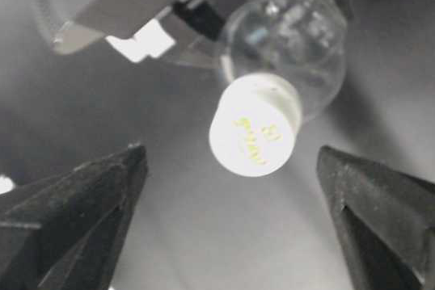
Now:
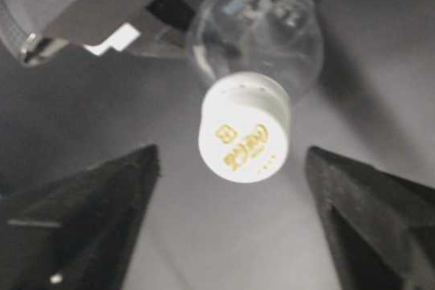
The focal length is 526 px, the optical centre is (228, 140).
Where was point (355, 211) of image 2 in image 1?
on the gripper
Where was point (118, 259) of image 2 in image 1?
on the gripper
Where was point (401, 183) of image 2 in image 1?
on the gripper
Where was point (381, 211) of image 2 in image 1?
on the gripper
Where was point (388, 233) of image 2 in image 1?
on the gripper
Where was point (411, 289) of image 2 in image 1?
on the gripper
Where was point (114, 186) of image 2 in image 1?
on the gripper
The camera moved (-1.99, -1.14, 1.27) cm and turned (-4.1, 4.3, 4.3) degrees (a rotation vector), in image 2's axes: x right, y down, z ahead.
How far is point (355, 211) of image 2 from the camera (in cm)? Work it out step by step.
Match in image 1: it moves with the camera, so can't triangulate
Depth by eye ~ 10.4 cm
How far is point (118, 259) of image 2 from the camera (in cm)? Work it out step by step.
Match in image 1: it moves with the camera, so can't triangulate
Depth by eye ~ 12.6 cm
